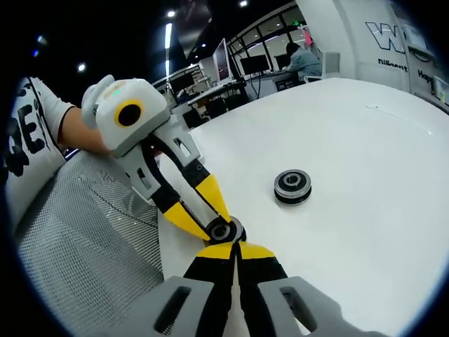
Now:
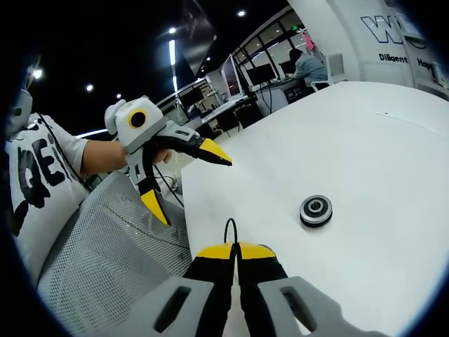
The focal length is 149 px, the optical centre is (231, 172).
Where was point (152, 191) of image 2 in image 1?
moved
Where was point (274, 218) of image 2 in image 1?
[247, 193]
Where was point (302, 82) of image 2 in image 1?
[295, 75]
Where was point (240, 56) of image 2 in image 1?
[237, 45]
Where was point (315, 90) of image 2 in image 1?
[307, 83]
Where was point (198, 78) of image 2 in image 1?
[191, 64]
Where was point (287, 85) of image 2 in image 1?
[280, 77]
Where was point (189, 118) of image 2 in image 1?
[177, 103]
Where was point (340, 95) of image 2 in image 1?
[331, 88]
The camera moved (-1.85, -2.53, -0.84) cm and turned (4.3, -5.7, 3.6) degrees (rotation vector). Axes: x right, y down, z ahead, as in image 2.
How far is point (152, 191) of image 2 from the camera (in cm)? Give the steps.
Match in image 1: it moved, so can't triangulate
Depth by eye ~ 16.6 cm
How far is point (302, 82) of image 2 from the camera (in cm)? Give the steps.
Match in image 1: (295, 75)
Lens distortion: too large to triangulate
Depth by eye ~ 162.8 cm
